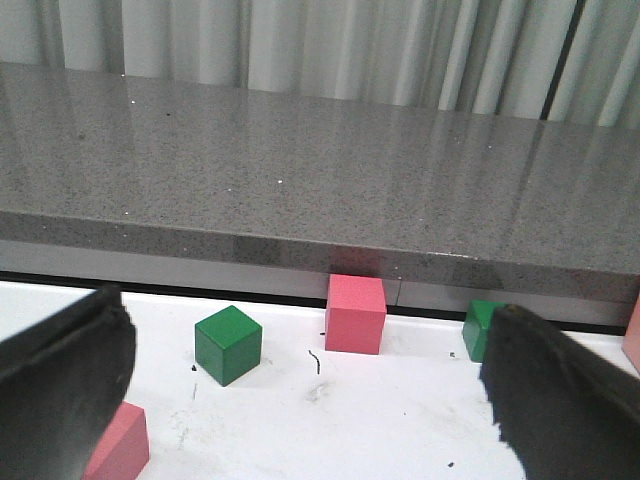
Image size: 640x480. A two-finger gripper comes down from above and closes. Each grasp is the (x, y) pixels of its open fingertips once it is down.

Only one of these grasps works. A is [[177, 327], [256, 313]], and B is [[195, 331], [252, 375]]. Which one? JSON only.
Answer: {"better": "B", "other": "slips"}

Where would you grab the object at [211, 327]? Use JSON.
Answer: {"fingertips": [[190, 366], [273, 344]]}

